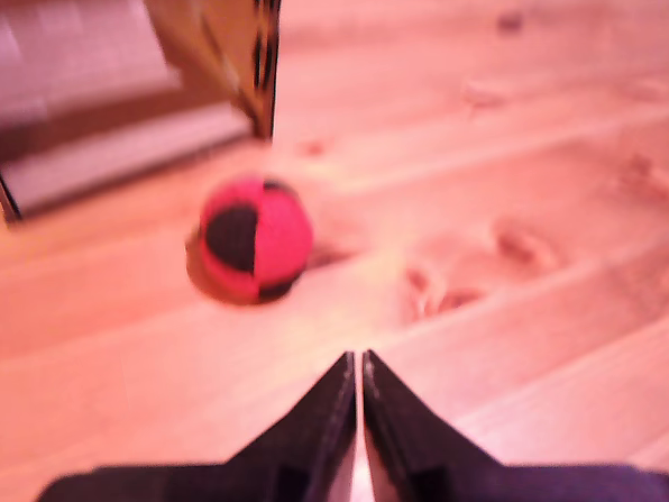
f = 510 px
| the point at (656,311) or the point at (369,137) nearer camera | point at (656,311) |
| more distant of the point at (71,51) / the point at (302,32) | point at (302,32) |
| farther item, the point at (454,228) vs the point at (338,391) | point at (454,228) |
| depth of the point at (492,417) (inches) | 8.8 |
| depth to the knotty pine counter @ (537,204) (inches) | 12.5 |
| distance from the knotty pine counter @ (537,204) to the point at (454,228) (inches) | 2.5 |
